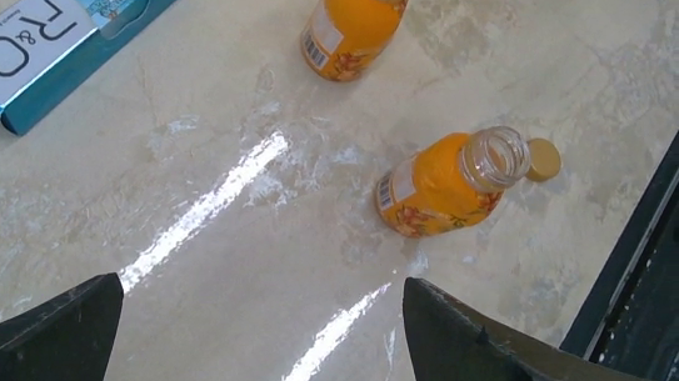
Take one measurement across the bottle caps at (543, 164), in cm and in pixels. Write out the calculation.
Real size: about 4.0 cm
Edge pixels: (542, 182), (545, 139)
Apparent size = sqrt((545 - 542)^2 + (182 - 139)^2) = 43 px
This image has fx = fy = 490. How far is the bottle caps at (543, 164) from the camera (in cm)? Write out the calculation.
Depth = focal length * real size / apparent size = 490 * 4.0 / 43 = 45.6 cm
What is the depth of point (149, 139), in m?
0.350
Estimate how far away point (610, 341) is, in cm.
41.8
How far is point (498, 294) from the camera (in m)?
0.401
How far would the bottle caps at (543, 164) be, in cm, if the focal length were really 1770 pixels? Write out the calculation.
Depth = focal length * real size / apparent size = 1770 * 4.0 / 43 = 164.7 cm
